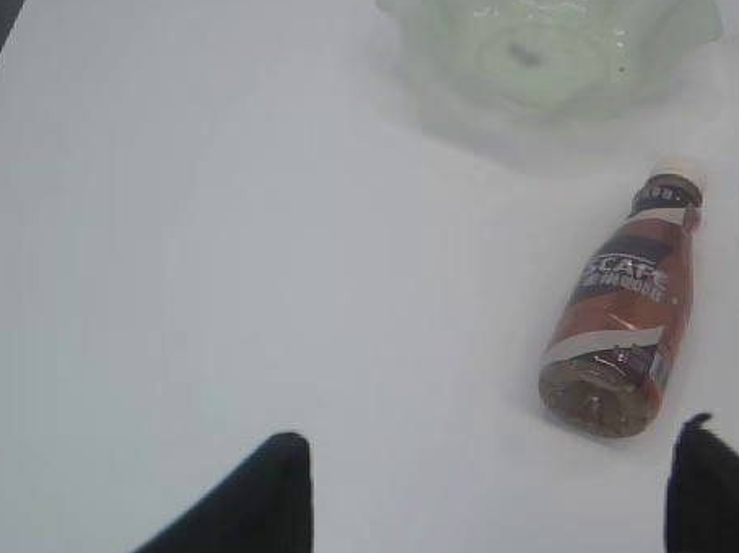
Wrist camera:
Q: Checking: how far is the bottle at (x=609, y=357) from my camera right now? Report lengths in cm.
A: 35.1 centimetres
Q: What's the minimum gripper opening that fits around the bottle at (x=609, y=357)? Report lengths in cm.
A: 5.5 centimetres
